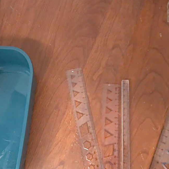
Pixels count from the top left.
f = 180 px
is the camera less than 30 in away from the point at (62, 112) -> Yes.
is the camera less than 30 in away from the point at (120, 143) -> Yes.
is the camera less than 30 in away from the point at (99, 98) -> Yes.
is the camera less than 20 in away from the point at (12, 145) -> Yes.
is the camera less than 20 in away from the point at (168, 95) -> Yes.
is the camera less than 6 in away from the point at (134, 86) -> No.
